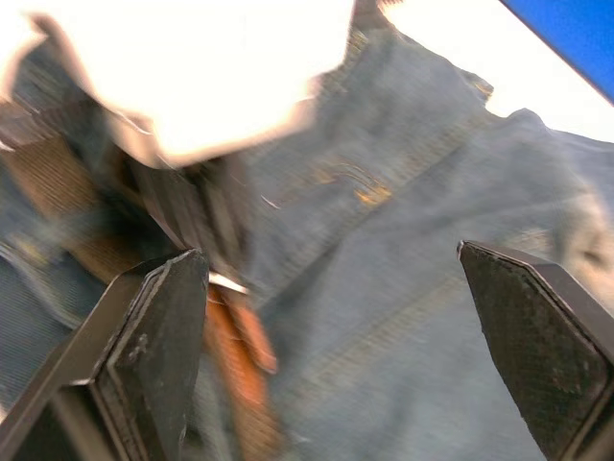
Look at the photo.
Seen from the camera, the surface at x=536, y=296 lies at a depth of 0.070 m.
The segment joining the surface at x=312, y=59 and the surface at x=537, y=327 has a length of 0.068 m.
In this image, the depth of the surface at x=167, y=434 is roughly 0.067 m.
